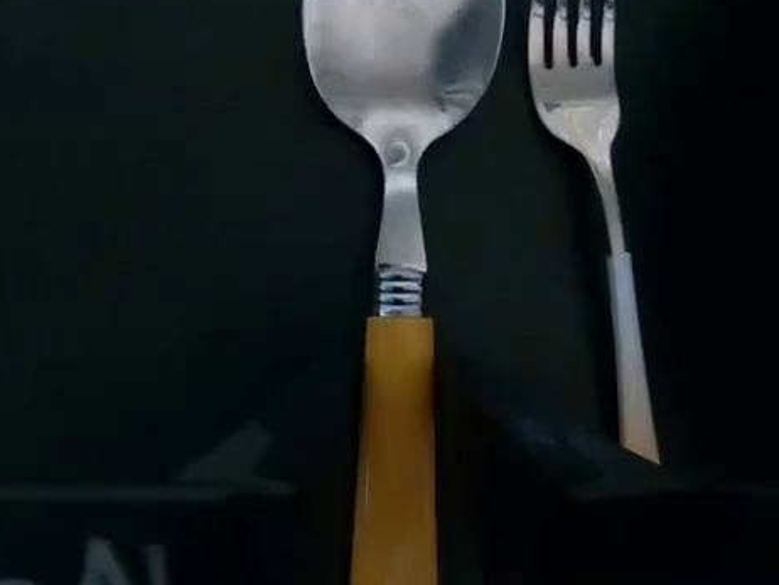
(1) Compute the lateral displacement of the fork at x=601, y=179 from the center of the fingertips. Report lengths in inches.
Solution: Right by 2 in.
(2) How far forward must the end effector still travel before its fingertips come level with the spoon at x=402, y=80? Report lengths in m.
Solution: 0.03 m.
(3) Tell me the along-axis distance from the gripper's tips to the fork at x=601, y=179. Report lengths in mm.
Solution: 25 mm.
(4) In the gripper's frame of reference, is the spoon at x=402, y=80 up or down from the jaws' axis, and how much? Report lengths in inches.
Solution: Up by 2 in.
